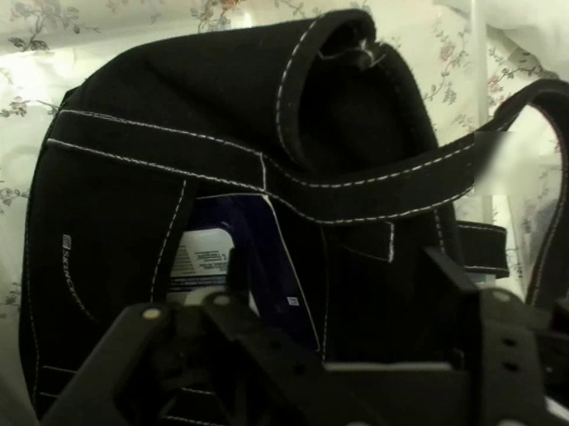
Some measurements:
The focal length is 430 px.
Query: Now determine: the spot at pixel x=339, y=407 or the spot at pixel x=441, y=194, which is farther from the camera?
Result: The spot at pixel x=441, y=194 is deeper.
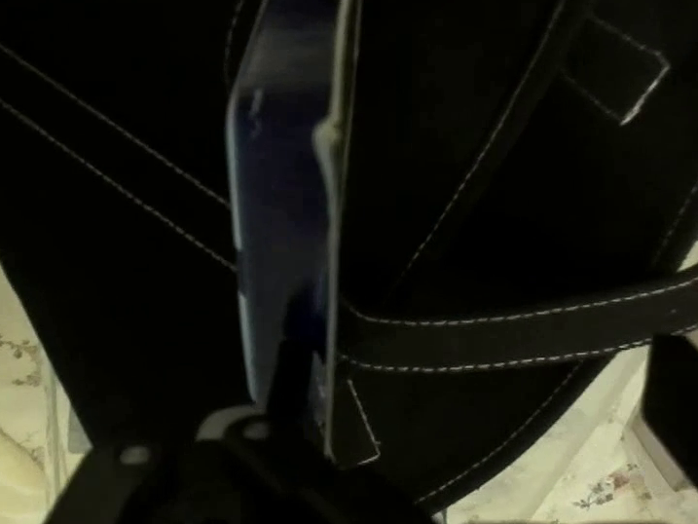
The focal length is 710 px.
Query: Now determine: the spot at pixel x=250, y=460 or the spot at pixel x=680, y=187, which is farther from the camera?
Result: The spot at pixel x=680, y=187 is deeper.
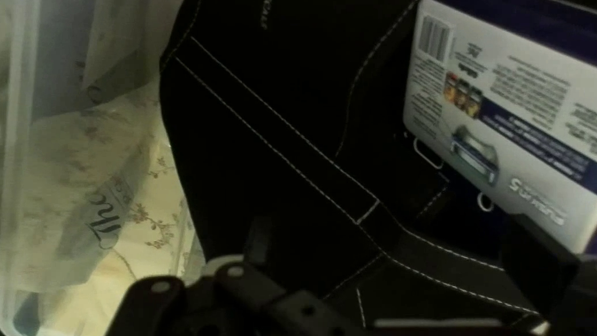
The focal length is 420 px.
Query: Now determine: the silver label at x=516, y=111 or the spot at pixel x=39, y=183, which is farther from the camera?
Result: The spot at pixel x=39, y=183 is deeper.
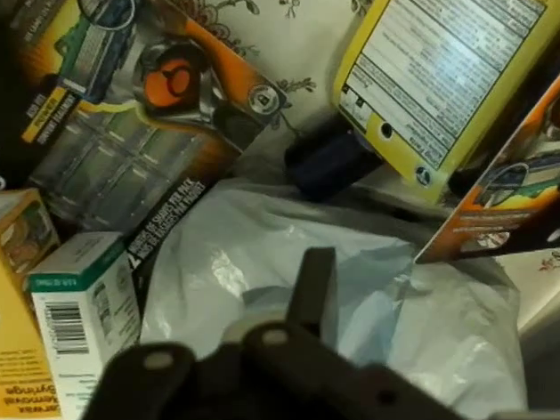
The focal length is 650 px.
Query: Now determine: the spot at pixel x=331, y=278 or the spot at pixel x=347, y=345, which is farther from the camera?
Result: The spot at pixel x=347, y=345 is deeper.
